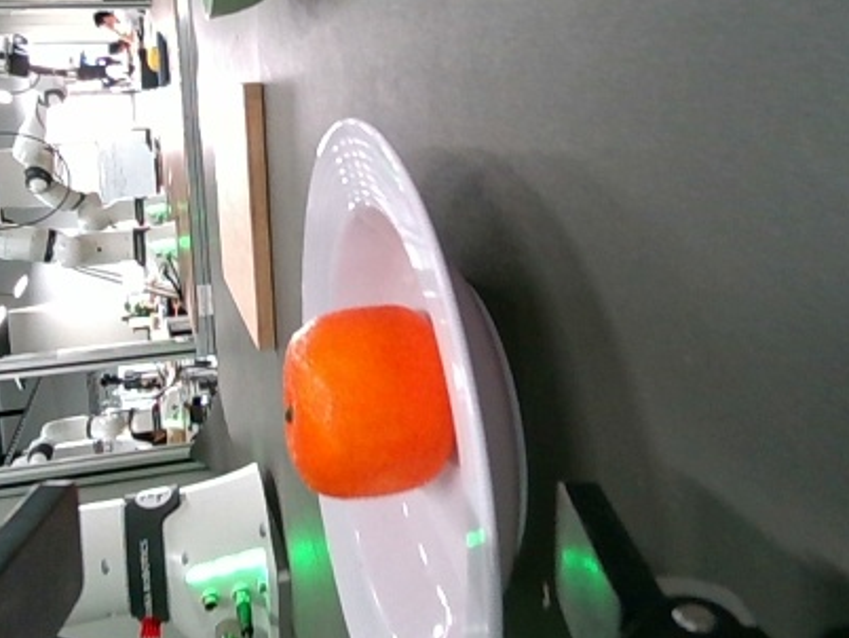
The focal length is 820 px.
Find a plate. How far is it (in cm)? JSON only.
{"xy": [423, 556], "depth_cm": 30.3}
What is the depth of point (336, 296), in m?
0.352
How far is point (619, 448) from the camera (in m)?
0.192
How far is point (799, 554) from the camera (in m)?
0.139
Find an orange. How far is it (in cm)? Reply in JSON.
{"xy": [366, 391], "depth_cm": 26.3}
